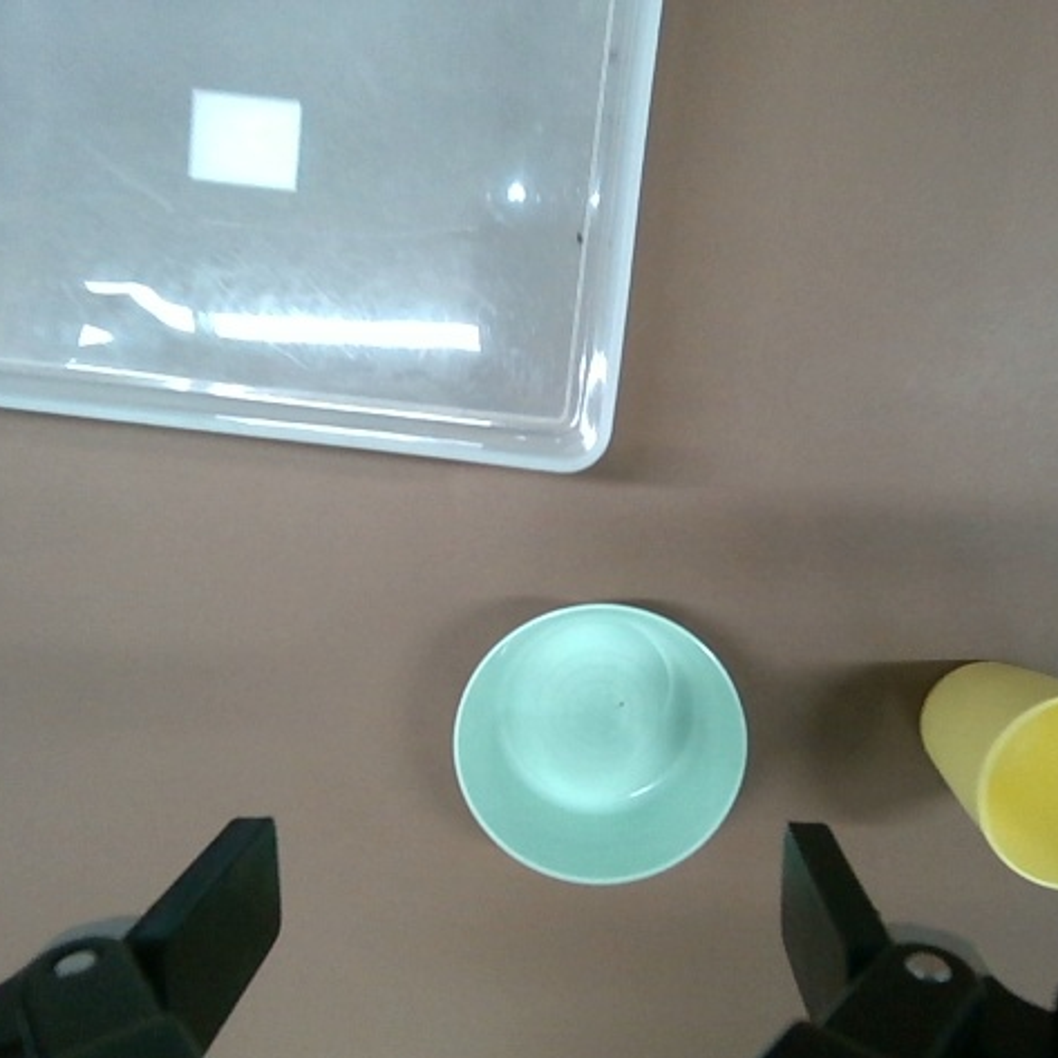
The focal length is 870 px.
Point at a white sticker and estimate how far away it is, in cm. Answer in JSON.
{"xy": [244, 135], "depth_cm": 36.0}
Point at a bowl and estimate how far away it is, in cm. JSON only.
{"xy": [598, 741], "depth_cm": 39.7}
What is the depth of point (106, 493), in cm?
38.2
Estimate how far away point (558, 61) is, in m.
0.357
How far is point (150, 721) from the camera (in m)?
0.396
